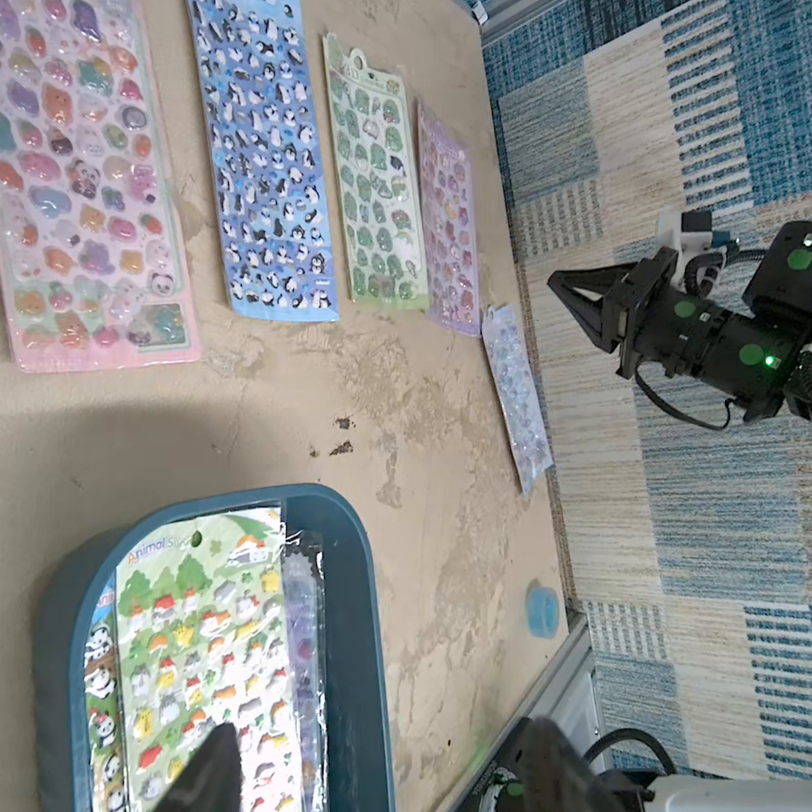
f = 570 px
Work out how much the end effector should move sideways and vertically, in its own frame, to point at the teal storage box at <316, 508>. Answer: Go 4.0 centimeters to the left and 9.2 centimeters down.
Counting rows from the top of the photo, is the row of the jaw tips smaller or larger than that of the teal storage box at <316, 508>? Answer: The row number is larger for the jaw tips.
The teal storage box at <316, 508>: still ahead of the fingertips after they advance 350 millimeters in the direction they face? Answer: no
